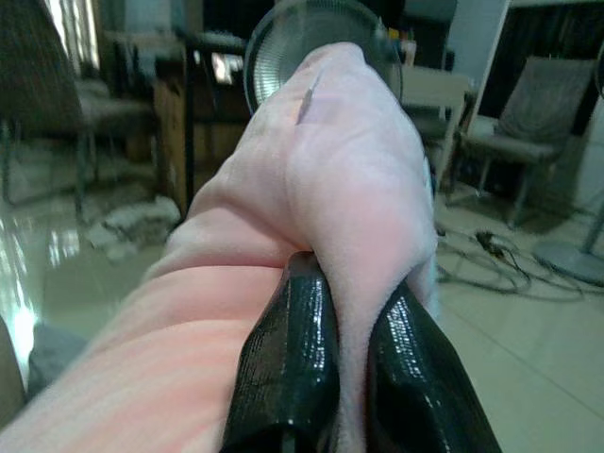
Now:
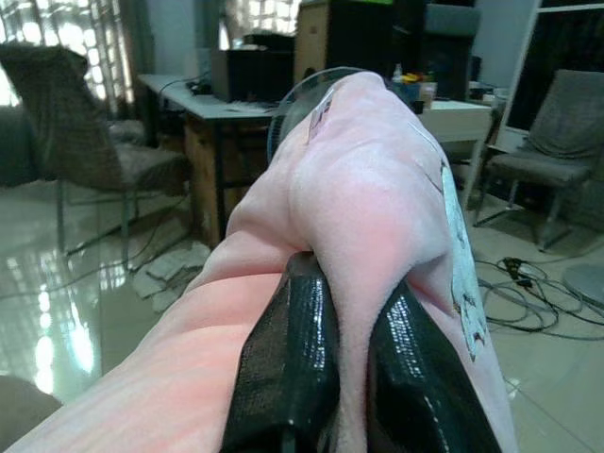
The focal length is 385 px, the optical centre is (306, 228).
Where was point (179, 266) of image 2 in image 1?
[140, 217]
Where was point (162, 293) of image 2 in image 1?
[120, 243]
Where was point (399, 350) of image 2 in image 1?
on the gripper
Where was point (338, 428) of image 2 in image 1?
on the gripper
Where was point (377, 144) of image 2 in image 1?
moved
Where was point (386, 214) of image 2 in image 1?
moved
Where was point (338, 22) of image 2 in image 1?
out of view
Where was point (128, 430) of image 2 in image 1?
on the gripper
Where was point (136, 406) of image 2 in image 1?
on the gripper
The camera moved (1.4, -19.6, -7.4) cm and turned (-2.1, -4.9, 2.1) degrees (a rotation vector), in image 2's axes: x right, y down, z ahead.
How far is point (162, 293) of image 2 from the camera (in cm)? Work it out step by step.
Same point in image 1: (120, 243)
Lens distortion: small
Corrected for the turn = (120, 243) rotated by (2.1, 4.9, -2.1) degrees = (160, 235)
Parallax in y = 235 - 293 = -58 px
Pixels from centre = 235 - 228 = 7 px
Depth = (focal length * move down - pixels from centre * move ahead) / parallax = (385 * (-19.6) - 7 * (-7.4)) / (-58) = (-7546 - (-51.8)) / (-58) = -7494.2 / (-58) = 129.2 cm
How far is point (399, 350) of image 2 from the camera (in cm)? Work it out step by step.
Same point in image 1: it moves with the camera, so can't triangulate
Estimated depth ≈ 5.7 cm
